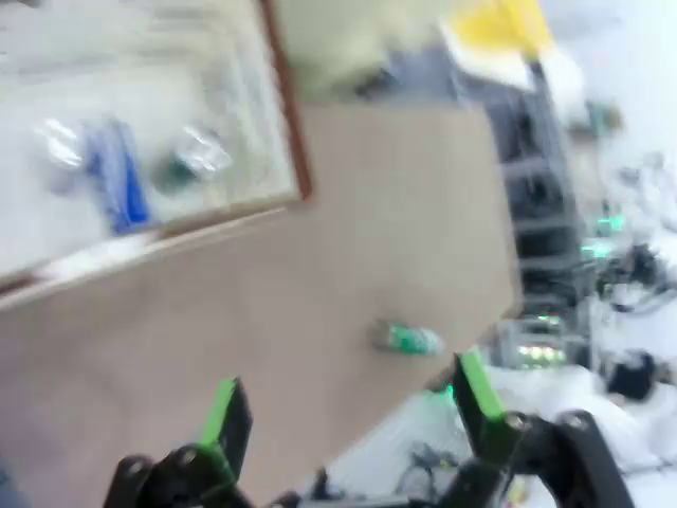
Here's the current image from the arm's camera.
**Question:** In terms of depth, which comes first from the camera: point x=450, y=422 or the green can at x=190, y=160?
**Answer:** the green can at x=190, y=160

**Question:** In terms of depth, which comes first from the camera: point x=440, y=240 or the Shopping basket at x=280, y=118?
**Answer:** the Shopping basket at x=280, y=118

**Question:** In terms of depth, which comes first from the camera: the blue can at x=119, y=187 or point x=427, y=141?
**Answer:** the blue can at x=119, y=187

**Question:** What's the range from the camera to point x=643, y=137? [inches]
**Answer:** approximately 101.6 in

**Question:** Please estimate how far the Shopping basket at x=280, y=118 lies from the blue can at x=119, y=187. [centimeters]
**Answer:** approximately 19.9 cm

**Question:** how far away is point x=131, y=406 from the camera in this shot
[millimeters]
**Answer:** approximately 377 mm

